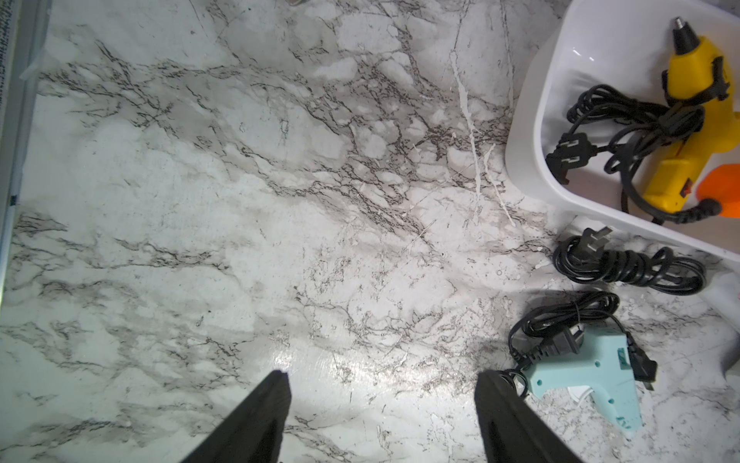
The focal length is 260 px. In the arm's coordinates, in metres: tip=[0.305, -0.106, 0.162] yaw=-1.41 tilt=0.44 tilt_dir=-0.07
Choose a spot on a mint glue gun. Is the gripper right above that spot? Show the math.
Mint glue gun: pixel (589, 368)
Spot straight below the gripper: (361, 284)
Offset right in the picture ~ 0.210 m
Offset up in the picture ~ -0.073 m
Picture right, in the arm's axes = (cos(yaw), sin(yaw)) = (cos(-1.41), sin(-1.41)) = (0.160, -0.987)
Picture up, in the arm's axes = (-sin(yaw), cos(yaw)) = (0.987, 0.160)
Move = offset right * picture right + offset up * picture up = 0.210 * (0.160, -0.987) + (-0.073) * (0.987, 0.160) = (-0.038, -0.219) m
Target = tip + move = (0.305, -0.106) + (-0.038, -0.219) = (0.267, -0.325) m
Length of the move = sqrt((-0.038)**2 + (-0.219)**2) = 0.222 m
Lined up (within 0.02 m)? 0.222 >= 0.02, so no
